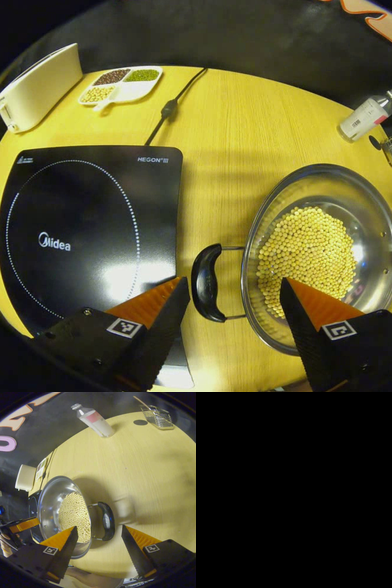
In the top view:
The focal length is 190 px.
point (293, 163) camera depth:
26.6 cm
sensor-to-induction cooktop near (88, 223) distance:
17.3 cm
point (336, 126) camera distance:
32.2 cm
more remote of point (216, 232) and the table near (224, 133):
The table near (224, 133)
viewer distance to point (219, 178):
24.7 cm
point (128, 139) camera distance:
26.1 cm
